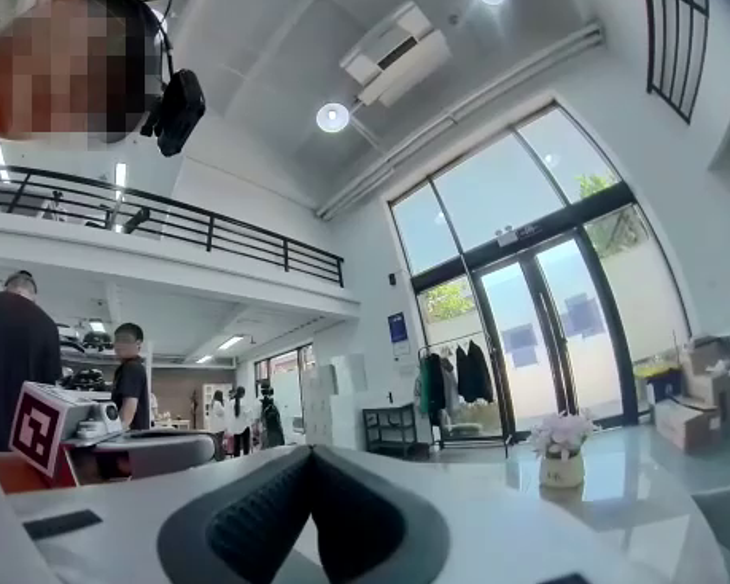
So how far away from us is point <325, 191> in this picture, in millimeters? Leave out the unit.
4838

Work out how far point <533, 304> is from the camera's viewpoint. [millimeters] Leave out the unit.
2733

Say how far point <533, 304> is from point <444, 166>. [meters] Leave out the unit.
2.452

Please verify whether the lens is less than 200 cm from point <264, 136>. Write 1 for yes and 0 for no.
0

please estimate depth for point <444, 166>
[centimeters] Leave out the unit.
372.7

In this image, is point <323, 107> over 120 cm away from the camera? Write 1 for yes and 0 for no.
1

